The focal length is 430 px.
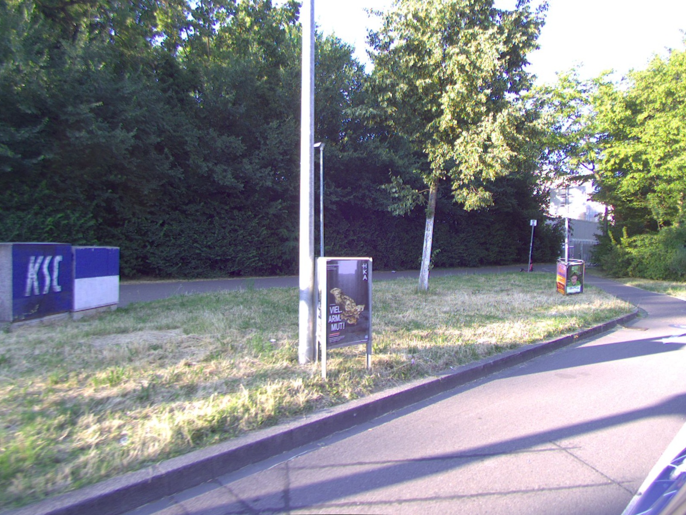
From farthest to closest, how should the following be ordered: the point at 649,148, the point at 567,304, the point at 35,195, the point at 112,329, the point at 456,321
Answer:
the point at 649,148, the point at 35,195, the point at 567,304, the point at 456,321, the point at 112,329

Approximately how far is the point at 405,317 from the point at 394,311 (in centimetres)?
78

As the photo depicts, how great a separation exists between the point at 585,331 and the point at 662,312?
4.44 metres

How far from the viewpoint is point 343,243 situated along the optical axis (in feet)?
68.4

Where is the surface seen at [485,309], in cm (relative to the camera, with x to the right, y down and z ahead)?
(307, 107, 922)

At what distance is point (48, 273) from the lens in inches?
263

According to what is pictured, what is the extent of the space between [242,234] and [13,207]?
24.1 ft

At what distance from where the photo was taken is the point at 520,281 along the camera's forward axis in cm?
1624

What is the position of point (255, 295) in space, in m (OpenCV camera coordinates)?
(-2.06, 0.86, 9.97)

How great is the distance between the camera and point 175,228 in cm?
1568

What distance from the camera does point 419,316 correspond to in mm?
7911

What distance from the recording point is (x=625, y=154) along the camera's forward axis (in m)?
20.7

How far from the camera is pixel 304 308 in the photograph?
193 inches

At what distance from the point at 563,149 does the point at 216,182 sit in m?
18.6

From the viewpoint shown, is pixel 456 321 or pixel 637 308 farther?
pixel 637 308

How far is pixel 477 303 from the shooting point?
10.0 metres

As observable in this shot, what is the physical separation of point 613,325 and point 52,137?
15.2 m

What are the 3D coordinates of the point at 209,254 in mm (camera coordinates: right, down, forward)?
(-5187, -106, 16487)

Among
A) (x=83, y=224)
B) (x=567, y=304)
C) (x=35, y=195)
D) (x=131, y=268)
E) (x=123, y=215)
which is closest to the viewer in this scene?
(x=567, y=304)

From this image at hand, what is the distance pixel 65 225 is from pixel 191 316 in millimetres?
8563

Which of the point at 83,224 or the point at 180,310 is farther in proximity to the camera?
the point at 83,224

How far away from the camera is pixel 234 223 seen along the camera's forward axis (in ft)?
56.3
